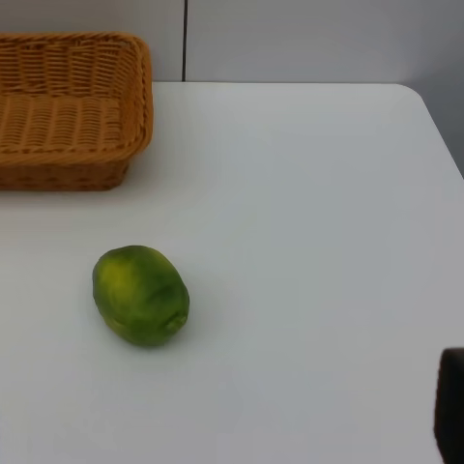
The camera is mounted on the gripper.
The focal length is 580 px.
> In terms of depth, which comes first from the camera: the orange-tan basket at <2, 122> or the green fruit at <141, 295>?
Looks like the green fruit.
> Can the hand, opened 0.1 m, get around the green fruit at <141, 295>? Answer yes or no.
Yes.
